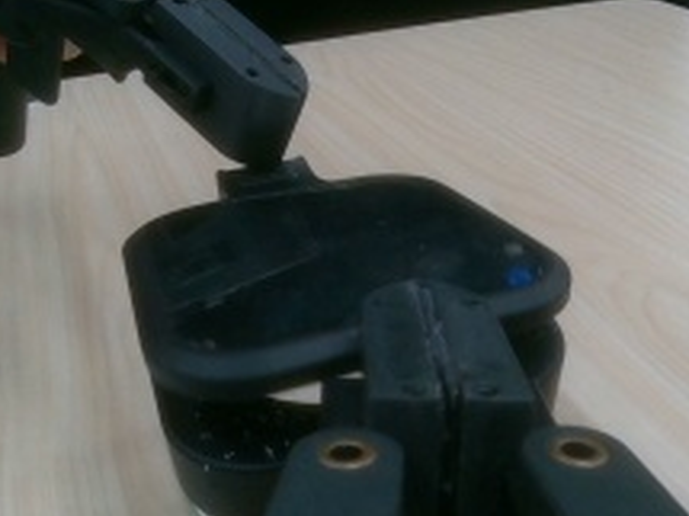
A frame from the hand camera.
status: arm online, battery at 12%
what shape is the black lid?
roughly rectangular with rounded corners
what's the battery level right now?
12%
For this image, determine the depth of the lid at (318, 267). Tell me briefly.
The distance between the lens and the lid at (318, 267) is 13.0 cm.
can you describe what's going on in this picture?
a black container with its lid tilted up sits on a light wood-grain table. a dark gripper is at the near edge of it, and another dark robot arm reaches in from the upper left toward the far side. the background at the top is dark.
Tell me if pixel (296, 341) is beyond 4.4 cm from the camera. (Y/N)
Y
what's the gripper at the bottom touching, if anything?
looks like the rim of a black lid
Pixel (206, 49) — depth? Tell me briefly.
Pixel (206, 49) has a depth from the camera of 15.9 cm.
